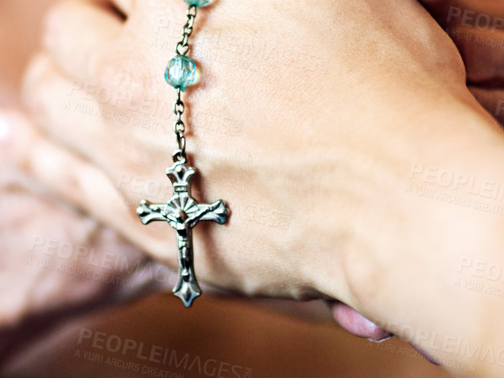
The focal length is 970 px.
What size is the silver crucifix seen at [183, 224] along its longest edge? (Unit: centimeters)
3 cm.
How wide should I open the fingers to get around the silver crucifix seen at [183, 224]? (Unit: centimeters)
2 cm.
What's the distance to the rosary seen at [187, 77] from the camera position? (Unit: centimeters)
22 cm.
